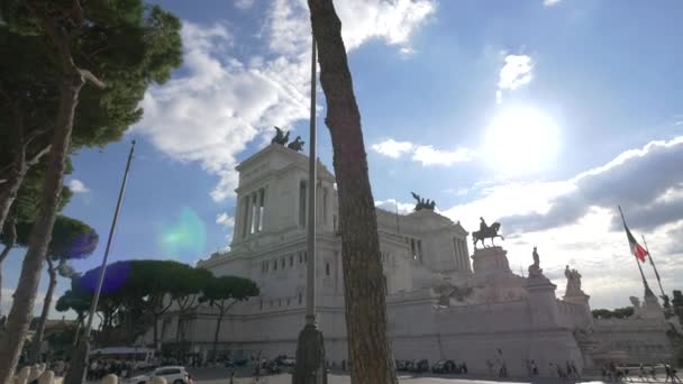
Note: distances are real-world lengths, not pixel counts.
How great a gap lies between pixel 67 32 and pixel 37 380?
39.8 feet

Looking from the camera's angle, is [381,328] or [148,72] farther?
[148,72]

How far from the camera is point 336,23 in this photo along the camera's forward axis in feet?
20.9

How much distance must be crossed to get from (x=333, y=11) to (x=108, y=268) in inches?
1674

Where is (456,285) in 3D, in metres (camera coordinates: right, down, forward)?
(14.03, 11.43, 48.16)

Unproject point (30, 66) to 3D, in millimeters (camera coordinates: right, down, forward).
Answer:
(-11897, -4798, 15133)

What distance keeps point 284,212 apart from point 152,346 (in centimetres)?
2208

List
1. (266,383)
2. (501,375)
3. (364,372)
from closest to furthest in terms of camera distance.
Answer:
1. (364,372)
2. (266,383)
3. (501,375)

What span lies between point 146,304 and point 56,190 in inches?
1271

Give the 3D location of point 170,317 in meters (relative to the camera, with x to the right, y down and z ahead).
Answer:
(-19.38, 14.17, 44.69)

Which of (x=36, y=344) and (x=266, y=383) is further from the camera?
(x=36, y=344)

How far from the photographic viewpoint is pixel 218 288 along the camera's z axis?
4062 centimetres

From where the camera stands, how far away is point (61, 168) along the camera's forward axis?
11109mm

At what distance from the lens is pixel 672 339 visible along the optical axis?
29.1 metres

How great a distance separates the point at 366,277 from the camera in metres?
4.78

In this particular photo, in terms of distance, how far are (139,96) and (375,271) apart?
54.9 feet

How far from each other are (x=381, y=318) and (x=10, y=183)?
15.0m

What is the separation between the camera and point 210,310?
145 feet

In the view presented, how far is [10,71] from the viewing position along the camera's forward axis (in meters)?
15.0

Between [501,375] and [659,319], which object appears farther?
[659,319]

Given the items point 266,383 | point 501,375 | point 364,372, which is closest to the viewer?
point 364,372

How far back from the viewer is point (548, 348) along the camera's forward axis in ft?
79.7

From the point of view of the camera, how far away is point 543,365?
24.2 meters
